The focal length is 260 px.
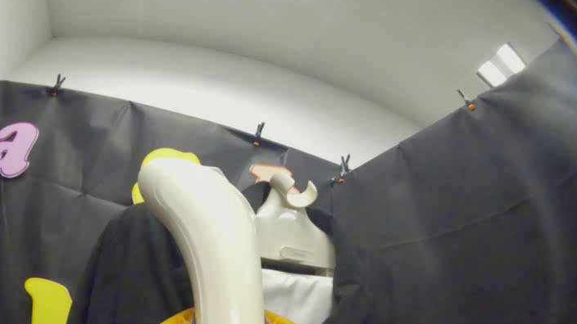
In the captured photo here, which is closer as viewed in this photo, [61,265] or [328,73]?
[61,265]

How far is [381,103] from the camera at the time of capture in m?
2.13

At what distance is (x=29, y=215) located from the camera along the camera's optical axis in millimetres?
424

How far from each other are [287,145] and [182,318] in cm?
101.3

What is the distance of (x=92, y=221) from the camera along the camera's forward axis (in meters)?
0.52

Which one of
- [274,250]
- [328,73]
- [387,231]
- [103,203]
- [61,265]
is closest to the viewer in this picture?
[274,250]

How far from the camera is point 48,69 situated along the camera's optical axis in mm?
1107

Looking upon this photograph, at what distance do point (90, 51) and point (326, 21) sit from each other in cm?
164.4

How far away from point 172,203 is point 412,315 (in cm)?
64.2

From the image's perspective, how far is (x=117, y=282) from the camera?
0.570 feet

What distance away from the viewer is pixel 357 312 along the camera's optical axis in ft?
0.79

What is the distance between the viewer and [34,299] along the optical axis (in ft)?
1.01

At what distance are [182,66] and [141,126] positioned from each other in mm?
964

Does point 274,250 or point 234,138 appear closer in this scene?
point 274,250

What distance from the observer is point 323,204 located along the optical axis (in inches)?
39.45

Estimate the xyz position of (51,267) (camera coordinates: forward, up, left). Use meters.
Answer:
(0.388, -0.273, 0.564)

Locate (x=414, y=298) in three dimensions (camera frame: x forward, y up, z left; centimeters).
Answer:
(50.5, -35.1, -32.9)

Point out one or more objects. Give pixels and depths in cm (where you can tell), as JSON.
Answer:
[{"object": "cream hanger", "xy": [289, 231]}, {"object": "dark garment", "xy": [131, 281], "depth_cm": 17.7}, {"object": "garment steamer", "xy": [220, 289], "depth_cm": 9.5}]
